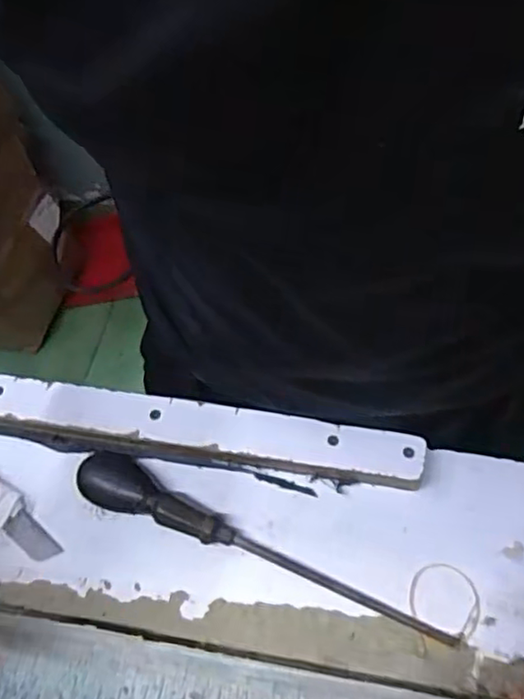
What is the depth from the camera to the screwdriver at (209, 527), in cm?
41.9
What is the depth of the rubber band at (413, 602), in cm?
40.8
